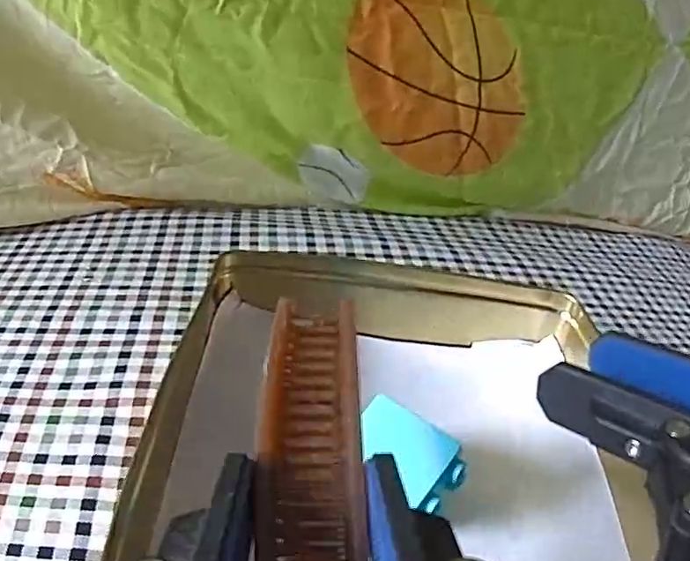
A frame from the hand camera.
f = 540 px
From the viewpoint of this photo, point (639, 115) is 44 cm away.
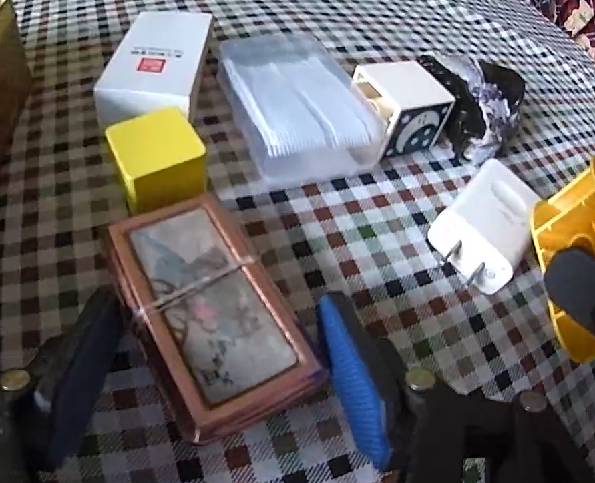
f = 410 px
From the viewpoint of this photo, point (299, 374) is 10 cm away.
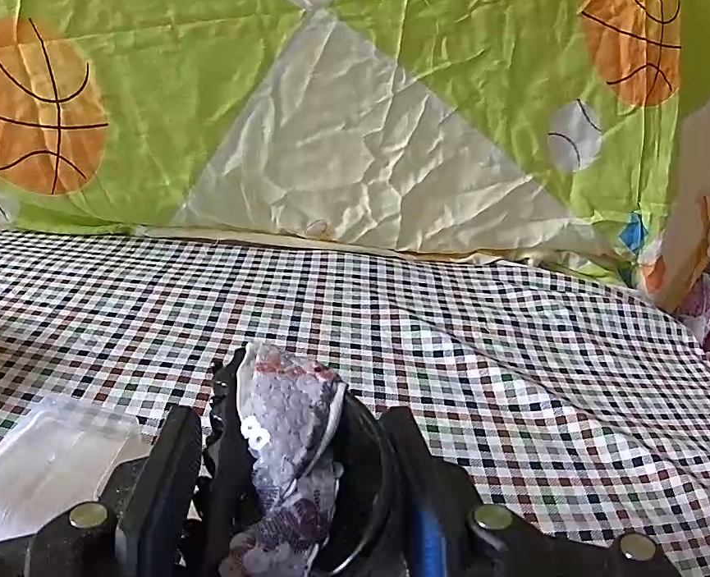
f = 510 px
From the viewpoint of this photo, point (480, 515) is 8 cm away.
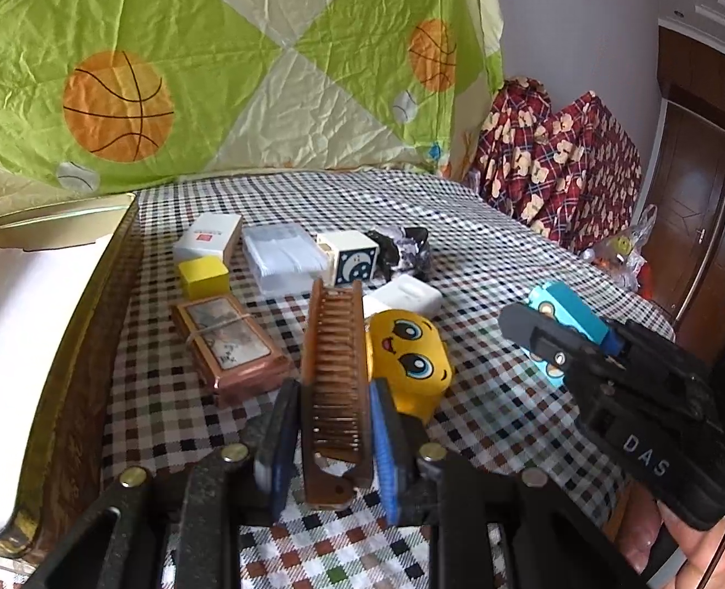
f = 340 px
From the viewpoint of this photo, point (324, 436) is 11 cm away.
